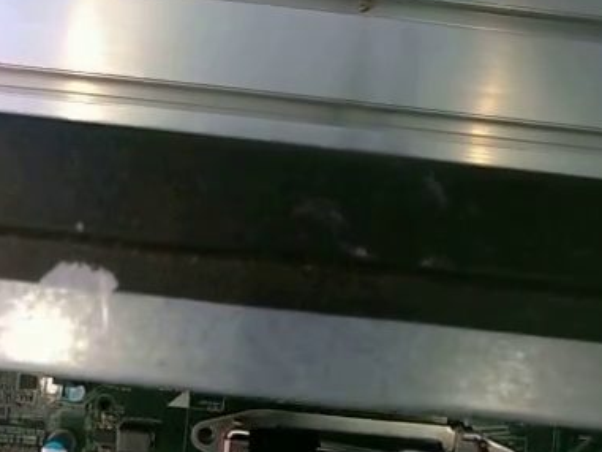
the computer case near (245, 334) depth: 4.6 cm
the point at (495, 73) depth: 23.2 cm
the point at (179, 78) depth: 21.7 cm
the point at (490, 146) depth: 23.0 cm
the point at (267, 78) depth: 22.2 cm
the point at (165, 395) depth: 19.2 cm
